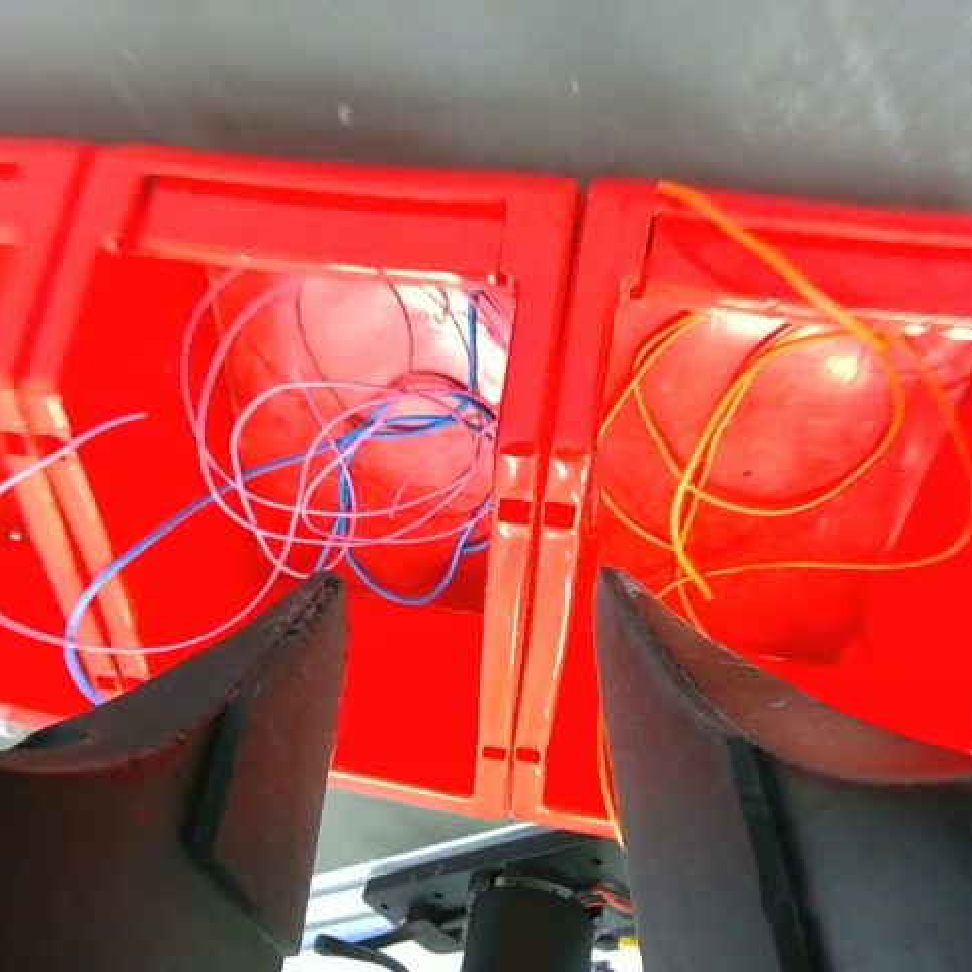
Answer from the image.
What's the remaining forward stroke to the red tray @ <958, 653>? Reply in plain English.
Answer:
Still 2.1 cm.
If you want to line up with the red tray @ <958, 653>, is it a left or a right move? Reply in plain English.
Answer:
The red tray @ <958, 653>? right.
